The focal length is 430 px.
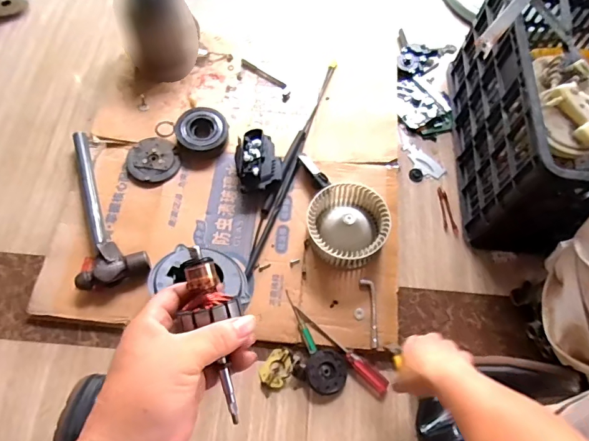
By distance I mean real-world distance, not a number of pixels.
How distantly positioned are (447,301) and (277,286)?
1.048 ft

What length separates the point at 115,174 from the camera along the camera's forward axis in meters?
0.857

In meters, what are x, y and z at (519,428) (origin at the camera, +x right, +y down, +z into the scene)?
(0.179, 0.166, 0.344)

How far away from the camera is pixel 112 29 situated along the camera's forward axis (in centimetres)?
104.7

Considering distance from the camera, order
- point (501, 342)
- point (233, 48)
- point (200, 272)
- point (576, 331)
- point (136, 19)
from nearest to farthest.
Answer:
point (200, 272)
point (576, 331)
point (501, 342)
point (136, 19)
point (233, 48)

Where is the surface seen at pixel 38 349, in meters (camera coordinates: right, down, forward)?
(-0.428, 0.216, 0.721)

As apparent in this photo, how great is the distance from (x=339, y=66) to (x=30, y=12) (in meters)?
0.787

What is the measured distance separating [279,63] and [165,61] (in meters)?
0.258

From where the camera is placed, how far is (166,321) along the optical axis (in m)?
0.317

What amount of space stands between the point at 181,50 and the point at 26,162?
16.07 inches

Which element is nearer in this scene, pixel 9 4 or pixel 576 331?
pixel 576 331

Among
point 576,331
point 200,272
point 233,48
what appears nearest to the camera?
point 200,272

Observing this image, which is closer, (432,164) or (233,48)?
(432,164)

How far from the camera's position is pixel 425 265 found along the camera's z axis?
824mm

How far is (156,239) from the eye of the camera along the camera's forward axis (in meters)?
0.805

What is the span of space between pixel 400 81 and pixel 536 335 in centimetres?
59.8

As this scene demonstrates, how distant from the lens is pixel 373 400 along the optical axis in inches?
28.09

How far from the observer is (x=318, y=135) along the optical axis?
0.918 metres

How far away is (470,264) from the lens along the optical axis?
835 millimetres

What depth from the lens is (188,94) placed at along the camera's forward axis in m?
0.965

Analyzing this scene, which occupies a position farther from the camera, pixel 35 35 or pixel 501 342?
pixel 35 35

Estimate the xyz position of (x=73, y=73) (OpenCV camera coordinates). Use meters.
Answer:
(-0.516, -0.344, 1.005)

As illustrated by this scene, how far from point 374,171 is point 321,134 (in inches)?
5.75
